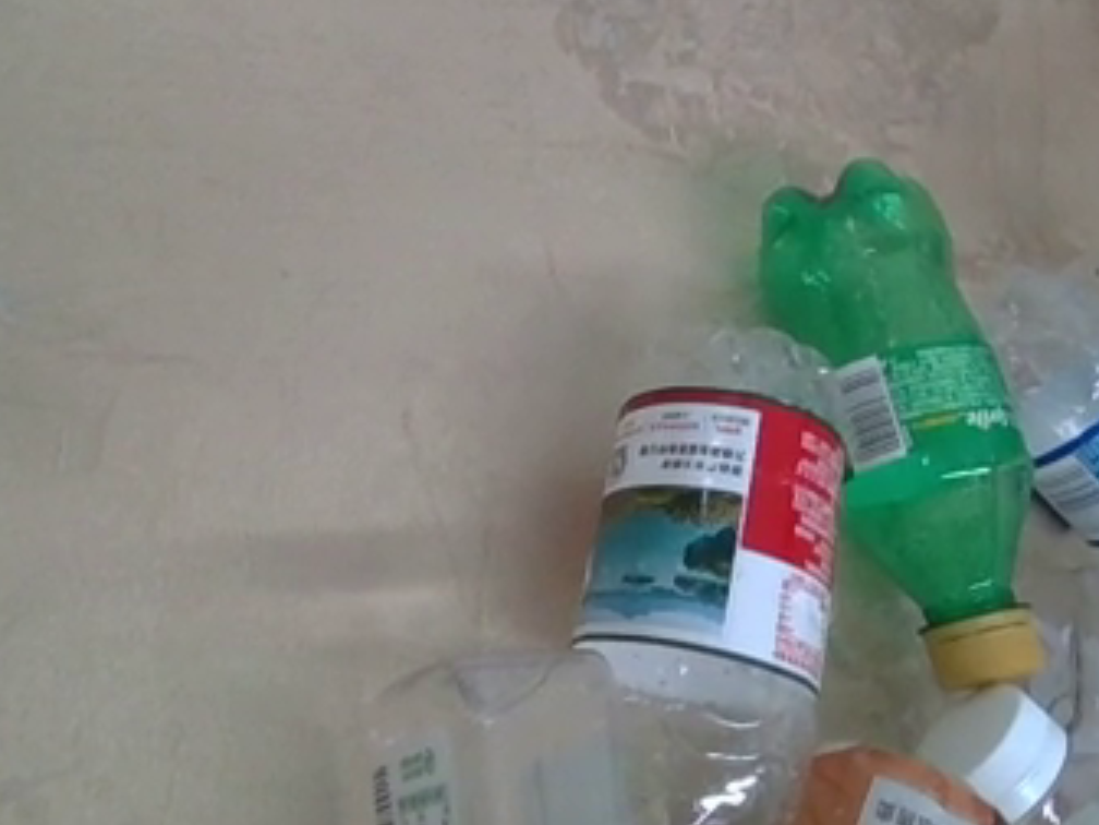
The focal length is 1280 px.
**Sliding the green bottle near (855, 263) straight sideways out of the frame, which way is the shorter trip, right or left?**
Right.

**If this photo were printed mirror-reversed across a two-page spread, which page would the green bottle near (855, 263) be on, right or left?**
Left.

